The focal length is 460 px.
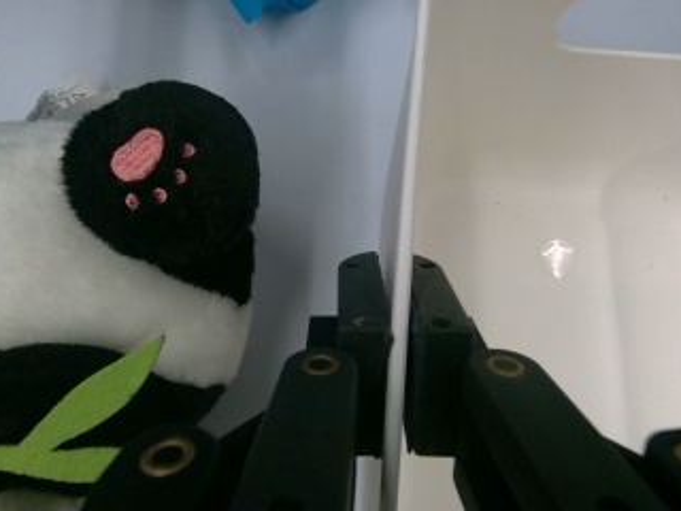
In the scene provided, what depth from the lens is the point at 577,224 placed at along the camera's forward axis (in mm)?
218

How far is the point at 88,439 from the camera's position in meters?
0.10

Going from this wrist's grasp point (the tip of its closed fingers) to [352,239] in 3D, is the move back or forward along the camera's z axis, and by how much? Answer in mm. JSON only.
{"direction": "forward", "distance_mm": 113}

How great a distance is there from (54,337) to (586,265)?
0.21m

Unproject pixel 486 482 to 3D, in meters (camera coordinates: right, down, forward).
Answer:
(0.020, 0.031, 0.064)

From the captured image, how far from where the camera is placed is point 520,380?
0.07 metres

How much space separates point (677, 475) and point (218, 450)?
0.05 meters

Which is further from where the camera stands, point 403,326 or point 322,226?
point 322,226

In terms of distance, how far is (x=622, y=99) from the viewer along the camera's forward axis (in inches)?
6.98

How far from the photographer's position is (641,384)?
0.20 m

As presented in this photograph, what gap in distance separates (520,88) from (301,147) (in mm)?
107

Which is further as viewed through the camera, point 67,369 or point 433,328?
point 67,369

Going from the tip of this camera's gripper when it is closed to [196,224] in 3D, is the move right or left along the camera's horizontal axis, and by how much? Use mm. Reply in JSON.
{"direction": "left", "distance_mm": 42}

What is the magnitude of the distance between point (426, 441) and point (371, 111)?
0.639 ft

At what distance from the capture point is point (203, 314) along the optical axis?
0.471ft

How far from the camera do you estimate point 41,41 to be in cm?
25.1

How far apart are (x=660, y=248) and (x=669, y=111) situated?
6.5cm

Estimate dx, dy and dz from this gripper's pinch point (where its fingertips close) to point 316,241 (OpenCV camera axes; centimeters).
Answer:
(-2.0, -1.3, 11.3)

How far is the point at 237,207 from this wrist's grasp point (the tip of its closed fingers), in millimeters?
38

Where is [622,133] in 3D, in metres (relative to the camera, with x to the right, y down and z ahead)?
(0.117, -0.051, 0.192)

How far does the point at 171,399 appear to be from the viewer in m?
0.14

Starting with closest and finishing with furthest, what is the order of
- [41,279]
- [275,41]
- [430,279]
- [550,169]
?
[430,279]
[41,279]
[550,169]
[275,41]

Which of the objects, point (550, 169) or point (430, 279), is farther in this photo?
point (550, 169)

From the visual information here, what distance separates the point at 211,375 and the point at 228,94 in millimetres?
156

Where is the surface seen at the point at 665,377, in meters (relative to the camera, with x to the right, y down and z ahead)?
(0.141, 0.053, 0.200)

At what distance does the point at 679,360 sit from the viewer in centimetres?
20.1

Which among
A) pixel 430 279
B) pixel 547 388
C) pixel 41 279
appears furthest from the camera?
pixel 41 279
